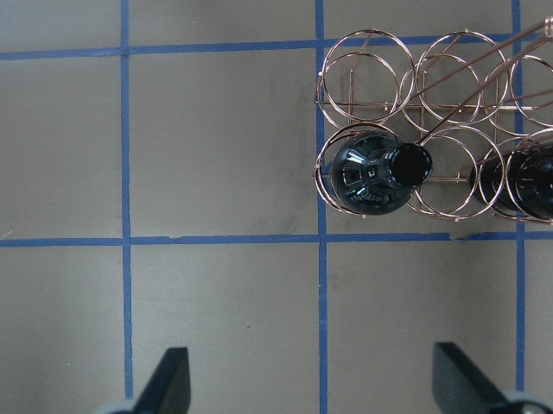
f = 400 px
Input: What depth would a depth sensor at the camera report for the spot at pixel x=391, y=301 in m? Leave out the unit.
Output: 0.490
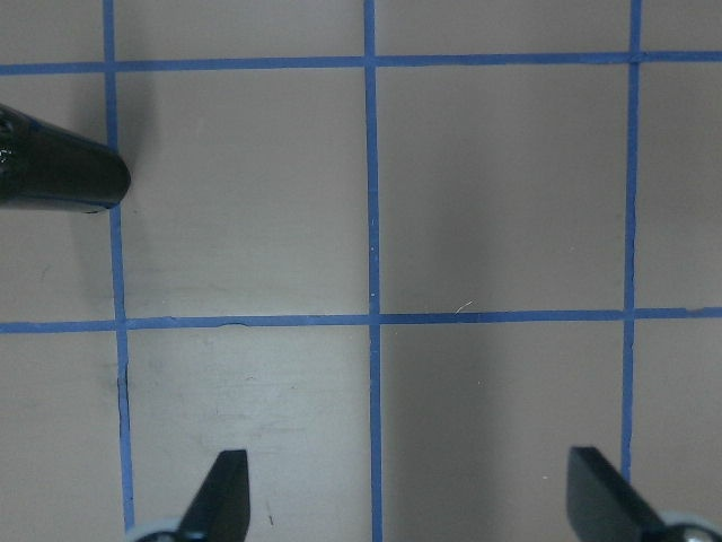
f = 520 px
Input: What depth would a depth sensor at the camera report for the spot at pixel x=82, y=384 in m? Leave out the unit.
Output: 0.501
